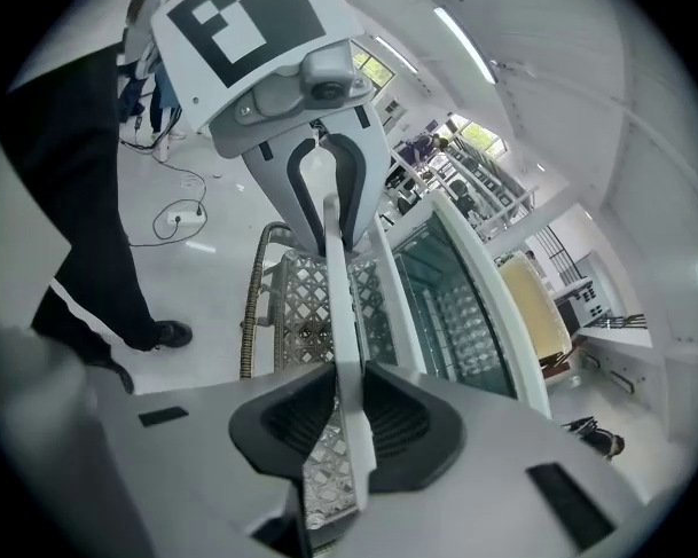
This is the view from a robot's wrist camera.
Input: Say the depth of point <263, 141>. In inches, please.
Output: About 3.4 inches
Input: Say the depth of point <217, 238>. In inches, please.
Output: About 36.1 inches
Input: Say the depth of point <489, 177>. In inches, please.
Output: About 76.3 inches
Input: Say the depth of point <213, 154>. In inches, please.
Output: About 46.5 inches
